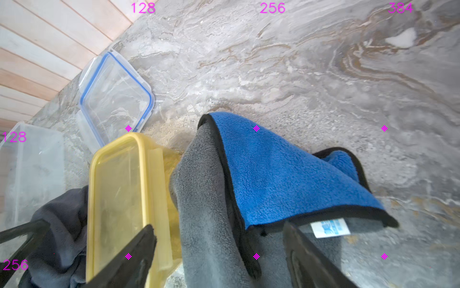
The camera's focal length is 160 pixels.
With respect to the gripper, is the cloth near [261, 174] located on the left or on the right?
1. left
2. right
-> 2
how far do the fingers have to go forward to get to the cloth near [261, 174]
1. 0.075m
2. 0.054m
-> 1
